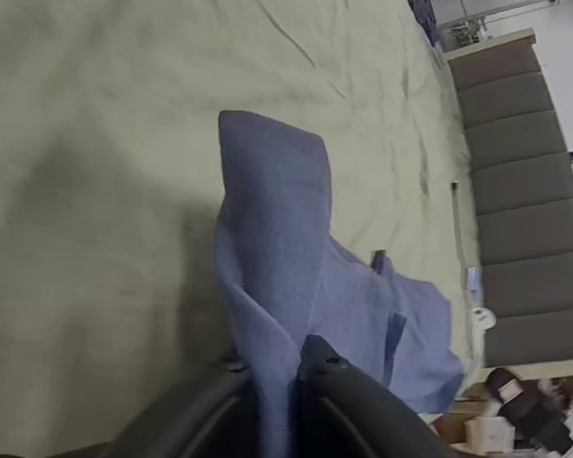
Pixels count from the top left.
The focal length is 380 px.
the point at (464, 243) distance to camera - 88.0 cm
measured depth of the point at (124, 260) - 15.4 cm
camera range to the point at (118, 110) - 15.7 cm
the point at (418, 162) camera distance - 59.4 cm
